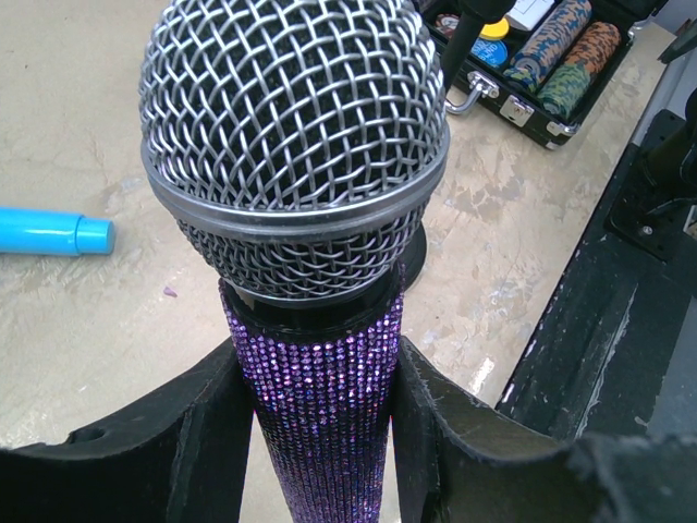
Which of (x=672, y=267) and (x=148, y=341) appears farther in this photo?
(x=672, y=267)

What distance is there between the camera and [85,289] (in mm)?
344

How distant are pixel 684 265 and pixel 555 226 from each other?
13.1 centimetres

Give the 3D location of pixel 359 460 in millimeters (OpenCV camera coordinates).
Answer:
(3, 55, 129)

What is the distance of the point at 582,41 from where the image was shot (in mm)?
515

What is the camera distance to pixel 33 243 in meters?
0.327

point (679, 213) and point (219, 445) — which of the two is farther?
point (679, 213)

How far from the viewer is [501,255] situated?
1.394 ft

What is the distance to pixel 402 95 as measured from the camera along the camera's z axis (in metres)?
0.066

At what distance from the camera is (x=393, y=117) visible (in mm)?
65

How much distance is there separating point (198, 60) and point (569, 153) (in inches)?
20.11

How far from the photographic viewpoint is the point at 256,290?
0.258 feet

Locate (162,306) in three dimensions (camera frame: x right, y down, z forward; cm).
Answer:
(-13.9, 3.4, 34.9)

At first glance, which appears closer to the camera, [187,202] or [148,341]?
[187,202]

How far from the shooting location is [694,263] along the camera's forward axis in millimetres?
453

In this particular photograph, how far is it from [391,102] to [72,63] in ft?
1.544

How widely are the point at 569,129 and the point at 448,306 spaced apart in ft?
0.729
